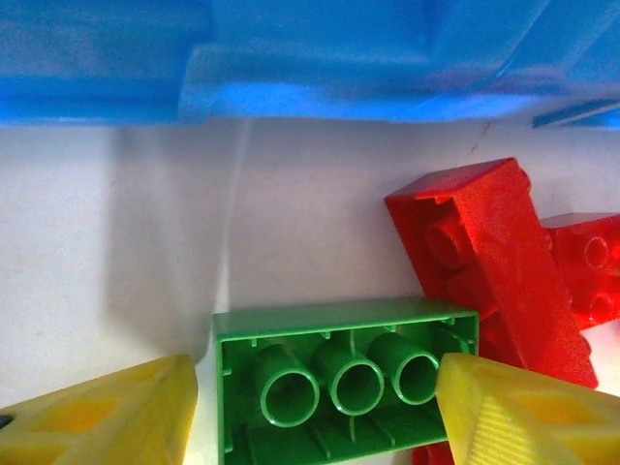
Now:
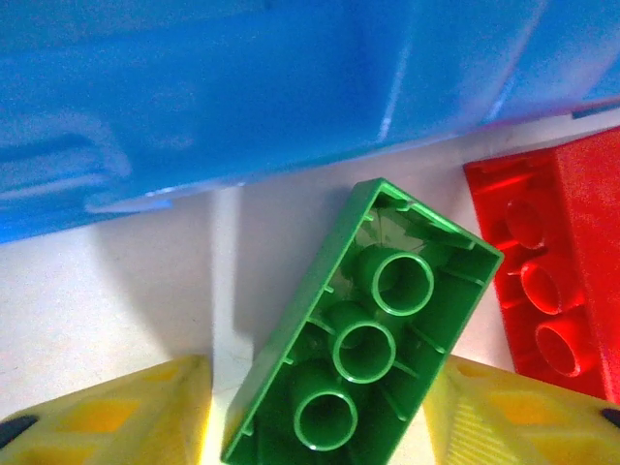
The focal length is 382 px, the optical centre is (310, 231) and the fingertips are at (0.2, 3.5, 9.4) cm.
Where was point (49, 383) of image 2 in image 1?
[13, 302]
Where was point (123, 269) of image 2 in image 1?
[116, 195]
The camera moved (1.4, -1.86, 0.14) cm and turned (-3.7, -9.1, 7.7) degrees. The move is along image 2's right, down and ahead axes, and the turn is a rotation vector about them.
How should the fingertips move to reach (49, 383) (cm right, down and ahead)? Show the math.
Match in image 1: (13, 302)
Lens distortion: small
With the camera's turn undone = (13, 302) rotated by (3.7, 9.1, -7.7) degrees = (112, 302)
Shift in y = 302 - 383 = -81 px
Pixels from centre = 302 - 231 = 71 px
Depth = (focal length * move down - pixels from centre * move ahead) / shift = (382 * (-1.86) - 71 * 0.14) / (-81) = (-710.52 - 9.94) / (-81) = -720.46 / (-81) = 8.9 cm
Right of the camera = (x - centre x) * depth / focal length = (49 - 310) * 8.9 / 382 = -6.1 cm
Down from the camera = (y - centre y) * depth / focal length = (383 - 231) * 8.9 / 382 = 3.5 cm
Offset = (right, down, depth) - fingertips = (-6.1, 3.5, 8.9) - (0.2, 3.5, 9.4) = (-6.3, 0.0, -0.5) cm
Between the fingers? no
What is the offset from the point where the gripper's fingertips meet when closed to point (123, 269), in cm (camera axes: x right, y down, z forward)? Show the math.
Match in image 1: (116, 195)
Lens distortion: small
With the camera's turn undone = (116, 195) rotated by (3.7, 9.1, -7.7) degrees = (182, 194)
Shift in y = 194 - 269 = -75 px
Pixels from centre = 194 - 231 = -37 px
Depth = (focal length * move down - pixels from centre * move ahead) / shift = (382 * (-1.86) - (-37) * 0.14) / (-75) = (-710.52 - (-5.18)) / (-75) = -705.34 / (-75) = 9.4 cm
Right of the camera = (x - centre x) * depth / focal length = (123 - 310) * 9.4 / 382 = -4.6 cm
Down from the camera = (y - centre y) * depth / focal length = (269 - 231) * 9.4 / 382 = 0.9 cm
Offset = (right, down, depth) - fingertips = (-4.6, 0.9, 9.4) - (0.2, 3.5, 9.4) = (-4.8, -2.6, 0.0) cm
Between the fingers? no
